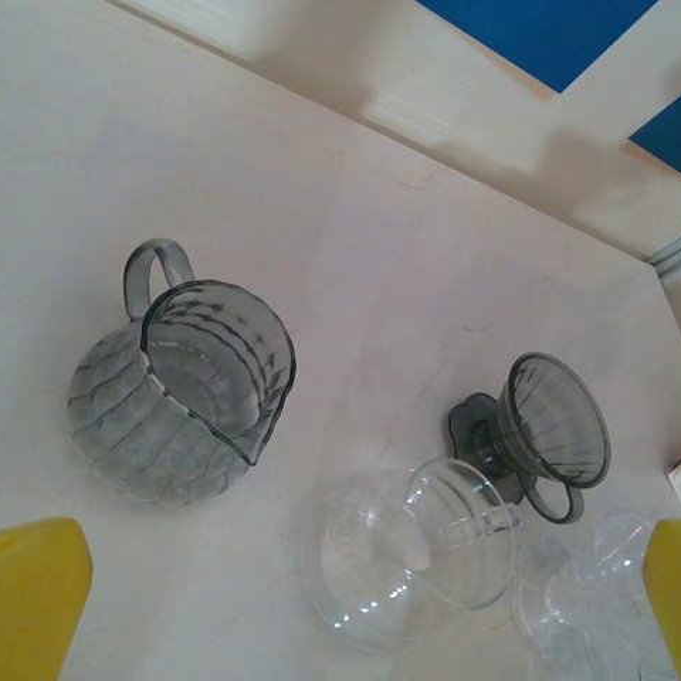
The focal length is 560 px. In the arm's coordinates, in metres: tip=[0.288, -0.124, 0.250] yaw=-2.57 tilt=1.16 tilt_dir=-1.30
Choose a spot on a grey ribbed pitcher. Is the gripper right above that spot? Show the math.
Grey ribbed pitcher: pixel (205, 424)
Going straight down, the gripper lands at: (82, 663)
Gap right in the picture ~ 0.010 m
Gap up in the picture ~ 0.085 m
Picture right, in the arm's axes = (cos(yaw), sin(yaw)) = (cos(-2.57), sin(-2.57)) = (-0.841, -0.541)
Picture up, in the arm's axes = (-sin(yaw), cos(yaw)) = (0.541, -0.841)
Move = gap right * picture right + gap up * picture up = 0.010 * (-0.841, -0.541) + 0.085 * (0.541, -0.841) = (0.038, -0.077) m
New position = tip + move = (0.288, -0.124) + (0.038, -0.077) = (0.326, -0.201) m
Length of the move = sqrt(0.038**2 + (-0.077)**2) = 0.086 m
Lined up (within 0.02 m)? 0.086 >= 0.02, so no
